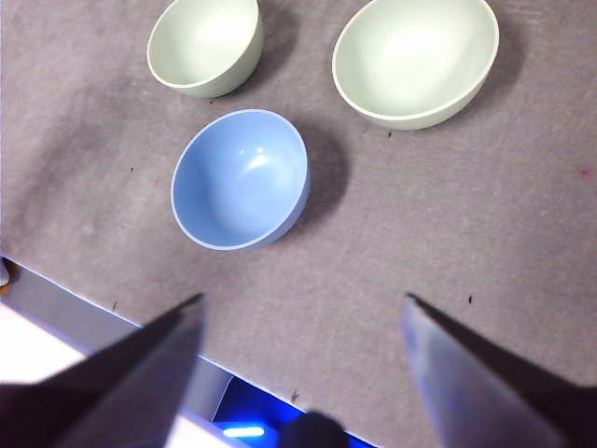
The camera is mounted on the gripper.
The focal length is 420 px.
Query: What's the sideways correction so the jaws line up with the blue bowl located at (240, 176)?
A) right: 6.8 cm B) left: 6.8 cm
Result: B
Query: How far ahead, along the approach direction, is the blue bowl located at (240, 176) from the gripper fingers?
A) 61.7 cm B) 31.1 cm
Result: B
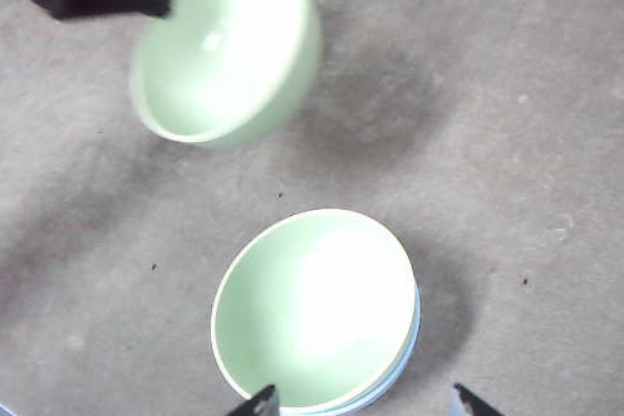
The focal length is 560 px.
Query: What's the sideways correction so the jaws line up with the green bowl located at (314, 307)?
A) right: 3.6 cm B) left: 3.6 cm
Result: B
Query: How far ahead, along the approach direction, is the green bowl located at (314, 307) from the gripper fingers?
A) 26.4 cm B) 43.7 cm
Result: A
